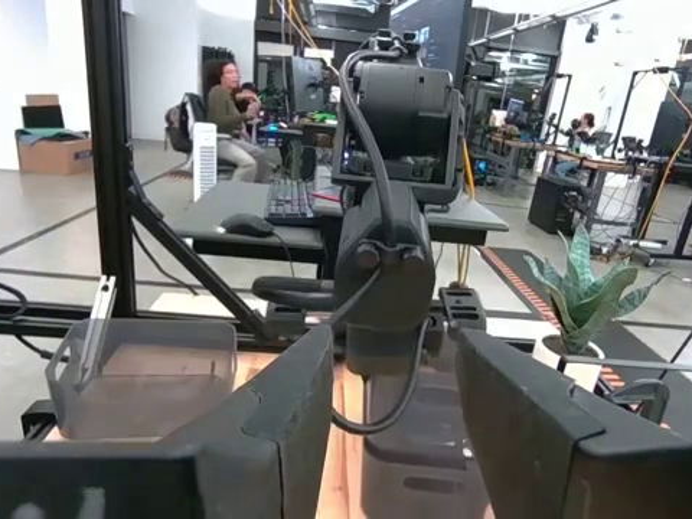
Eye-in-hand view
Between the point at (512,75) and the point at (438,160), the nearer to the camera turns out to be the point at (438,160).
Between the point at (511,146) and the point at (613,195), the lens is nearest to the point at (613,195).
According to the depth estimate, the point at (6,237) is 3.45 m from the camera.
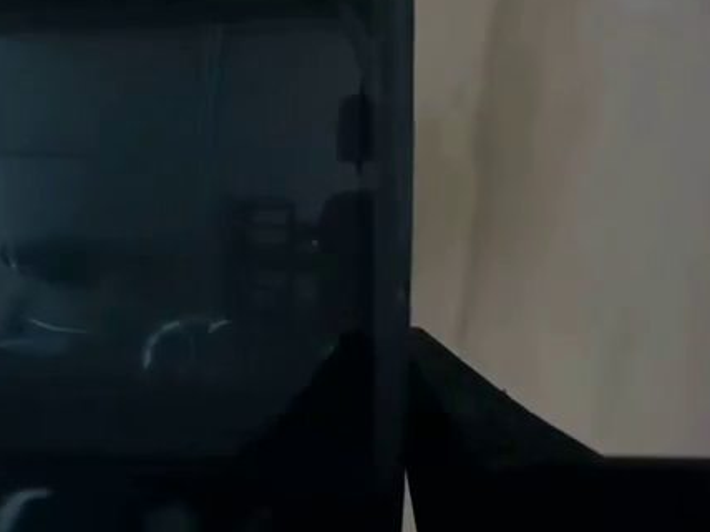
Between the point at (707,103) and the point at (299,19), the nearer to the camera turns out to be the point at (299,19).
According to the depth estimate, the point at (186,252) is 0.19 m from the camera.
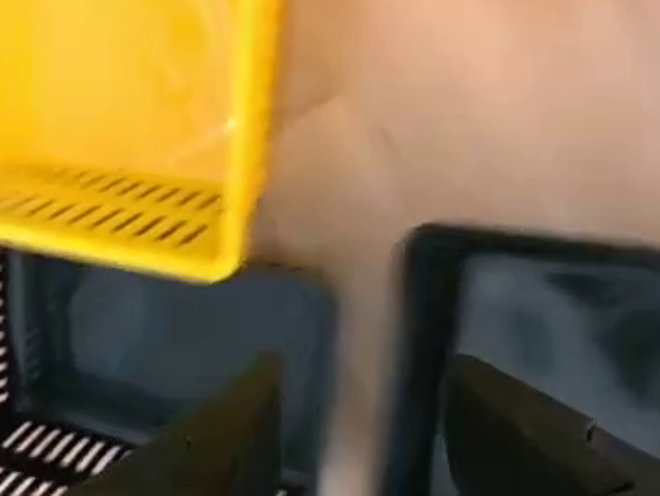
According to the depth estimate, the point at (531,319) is 0.19 m from the camera.
